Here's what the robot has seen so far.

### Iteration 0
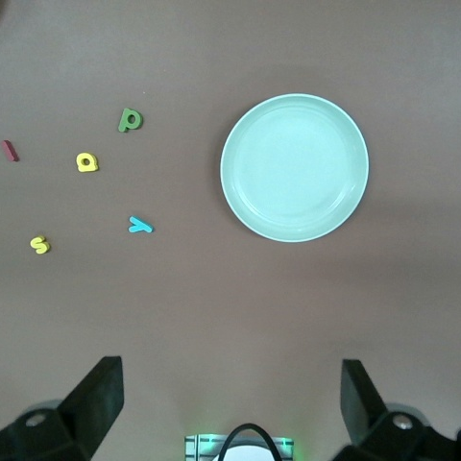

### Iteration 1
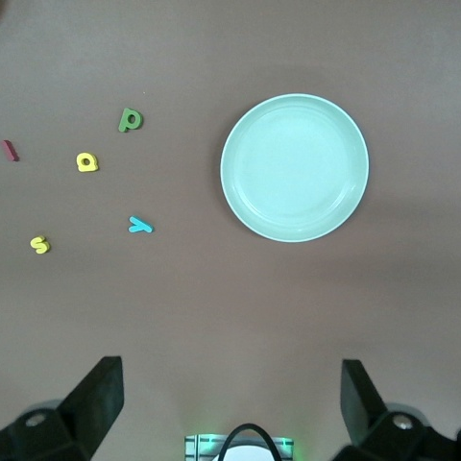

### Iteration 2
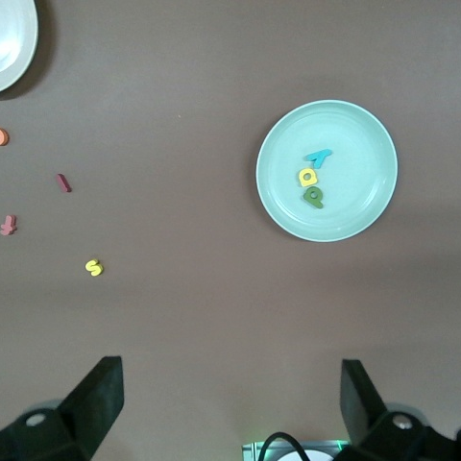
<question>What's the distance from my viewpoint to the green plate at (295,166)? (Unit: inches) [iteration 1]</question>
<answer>I'd say 20.3 inches.</answer>
